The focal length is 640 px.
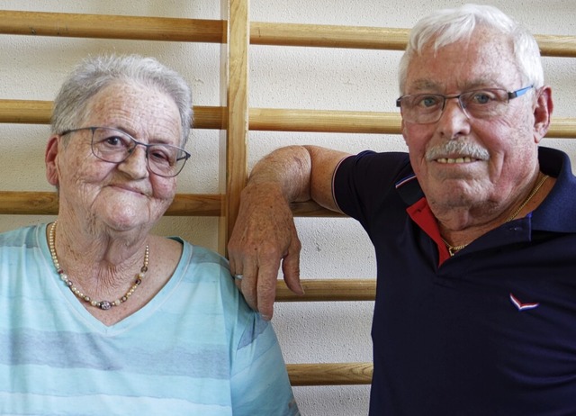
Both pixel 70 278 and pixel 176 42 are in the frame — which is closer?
pixel 70 278

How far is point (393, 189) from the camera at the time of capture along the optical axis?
121cm

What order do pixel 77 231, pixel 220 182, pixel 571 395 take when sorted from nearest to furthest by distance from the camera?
pixel 571 395
pixel 77 231
pixel 220 182

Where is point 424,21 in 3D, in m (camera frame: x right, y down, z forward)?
(0.22, -0.30, 1.03)

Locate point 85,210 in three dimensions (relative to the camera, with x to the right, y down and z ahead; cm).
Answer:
(-33, 0, 104)

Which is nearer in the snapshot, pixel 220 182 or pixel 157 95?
pixel 157 95

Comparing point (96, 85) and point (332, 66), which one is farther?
point (332, 66)

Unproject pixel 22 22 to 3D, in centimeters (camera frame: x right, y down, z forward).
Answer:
(-52, -36, 125)

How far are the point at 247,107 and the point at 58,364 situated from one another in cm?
57

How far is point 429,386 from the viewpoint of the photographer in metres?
1.02

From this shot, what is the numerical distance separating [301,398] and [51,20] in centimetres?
101

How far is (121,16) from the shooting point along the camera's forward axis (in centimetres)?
130

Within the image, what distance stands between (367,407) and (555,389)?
0.72 metres

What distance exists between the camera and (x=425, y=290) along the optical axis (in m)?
1.05

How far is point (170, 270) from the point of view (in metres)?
1.18

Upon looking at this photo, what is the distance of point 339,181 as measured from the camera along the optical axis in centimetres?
129

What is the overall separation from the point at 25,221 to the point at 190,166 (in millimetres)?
387

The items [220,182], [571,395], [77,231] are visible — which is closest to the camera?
[571,395]

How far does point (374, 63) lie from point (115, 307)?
80cm

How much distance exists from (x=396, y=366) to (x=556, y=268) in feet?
1.04

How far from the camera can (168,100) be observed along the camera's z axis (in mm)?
1116

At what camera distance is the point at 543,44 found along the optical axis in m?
1.37

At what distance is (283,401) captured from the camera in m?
1.16
